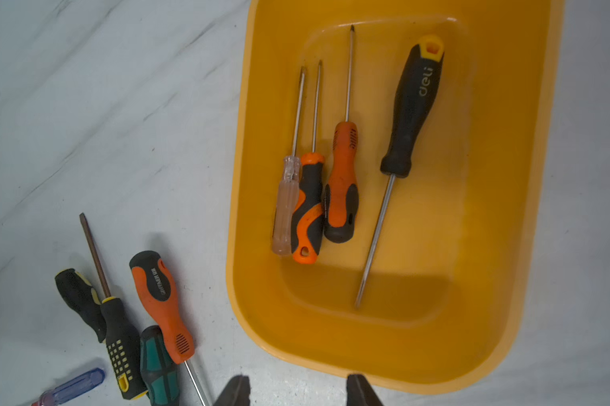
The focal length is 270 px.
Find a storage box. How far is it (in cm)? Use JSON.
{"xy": [526, 205], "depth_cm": 12.9}
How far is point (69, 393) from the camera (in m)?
0.28
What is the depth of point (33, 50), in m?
0.31
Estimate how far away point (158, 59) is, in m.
0.27
